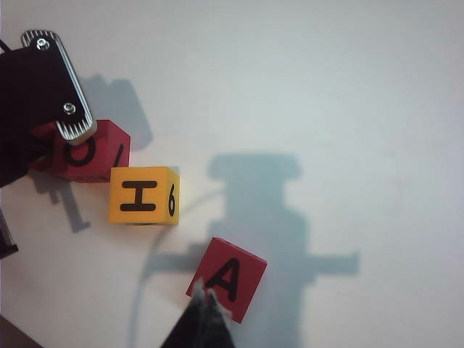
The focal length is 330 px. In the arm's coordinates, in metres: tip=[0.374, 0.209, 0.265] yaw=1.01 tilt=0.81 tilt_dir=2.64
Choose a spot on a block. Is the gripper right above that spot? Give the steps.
Block: at (230, 278)
Going straight down, the gripper lands at: (240, 274)
Offset right in the picture ~ -0.007 m
Offset up in the picture ~ -0.003 m
Picture right, in the arm's axes = (cos(yaw), sin(yaw)) = (cos(1.01), sin(1.01)) = (0.532, 0.847)
Picture up, in the arm's axes = (-sin(yaw), cos(yaw)) = (-0.847, 0.532)
Move = offset right * picture right + offset up * picture up = -0.007 * (0.532, 0.847) + (-0.003) * (-0.847, 0.532) = (-0.001, -0.008) m
Goal = tip + move = (0.374, 0.209) + (-0.001, -0.008) = (0.373, 0.201) m
Distance to move = sqrt((-0.001)**2 + (-0.008)**2) = 0.008 m
Lined up (within 0.02 m)? 0.008 < 0.02, so yes
